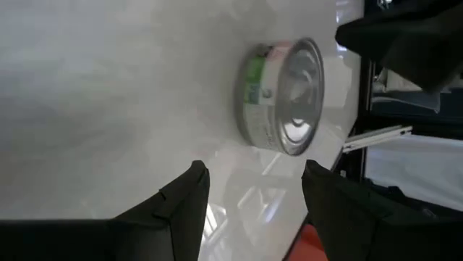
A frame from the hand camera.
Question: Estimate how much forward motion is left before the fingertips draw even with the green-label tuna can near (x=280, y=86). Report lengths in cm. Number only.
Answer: 5.0

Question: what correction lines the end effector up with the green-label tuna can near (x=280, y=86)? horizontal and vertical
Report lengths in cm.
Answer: 1.9 to the right, then 3.3 up

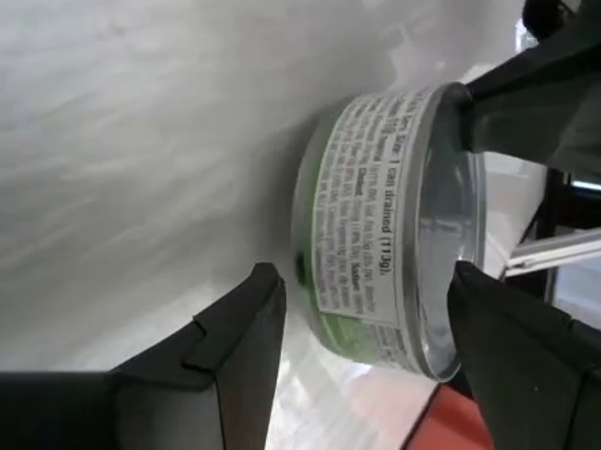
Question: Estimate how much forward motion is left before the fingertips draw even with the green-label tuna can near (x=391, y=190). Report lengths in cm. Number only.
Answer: 0.6

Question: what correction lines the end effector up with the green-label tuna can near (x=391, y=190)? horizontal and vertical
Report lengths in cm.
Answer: 0.6 to the right, then 2.3 up

